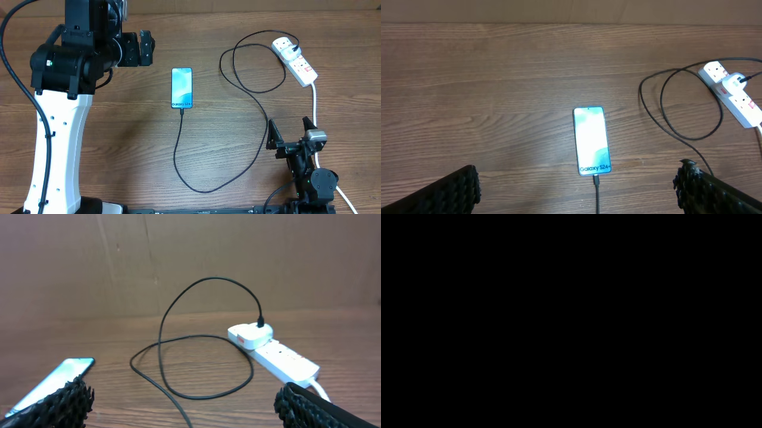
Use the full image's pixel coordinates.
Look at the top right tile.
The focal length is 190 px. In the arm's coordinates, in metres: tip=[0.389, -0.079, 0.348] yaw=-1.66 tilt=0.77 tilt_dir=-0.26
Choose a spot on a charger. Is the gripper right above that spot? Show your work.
Charger: at (598, 193)
Going straight down, the gripper lands at: (544, 169)
Gap right in the image ≈ 0.119 m
Gap up in the image ≈ -0.051 m
Image right, in the arm's axes = (cos(yaw), sin(yaw)) = (cos(-1.66), sin(-1.66)) = (-0.089, -0.996)
Image up, in the arm's axes = (-sin(yaw), cos(yaw)) = (0.996, -0.089)
Move = gap right × image right + gap up × image up = 0.119 × (-0.089, -0.996) + (-0.051) × (0.996, -0.089) = (-0.061, -0.114) m
New position = tip + move = (0.389, -0.079) + (-0.061, -0.114) = (0.328, -0.193) m
Distance to move = √((-0.061)² + (-0.114)²) = 0.129 m
Lined up (within 0.02 m)? 0.129 ≥ 0.02, so no
